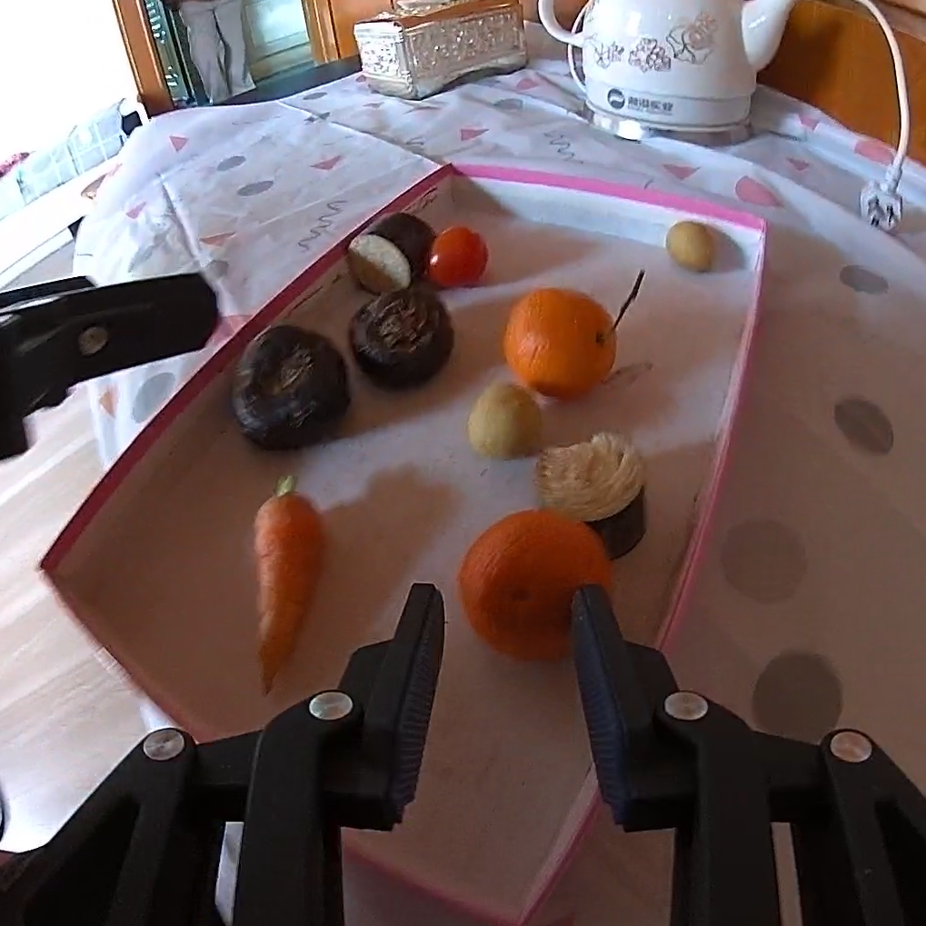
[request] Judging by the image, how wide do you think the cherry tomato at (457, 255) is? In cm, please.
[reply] Something like 2.7 cm.
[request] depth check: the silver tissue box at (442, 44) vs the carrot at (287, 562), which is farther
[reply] The silver tissue box is more distant.
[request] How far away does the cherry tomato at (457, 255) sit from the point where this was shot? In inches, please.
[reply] About 9.5 in from the camera.
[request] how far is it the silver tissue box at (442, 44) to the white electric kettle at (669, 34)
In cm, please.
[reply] roughly 27.8 cm
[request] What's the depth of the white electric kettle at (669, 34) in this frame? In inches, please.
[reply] It's about 12.2 in away.
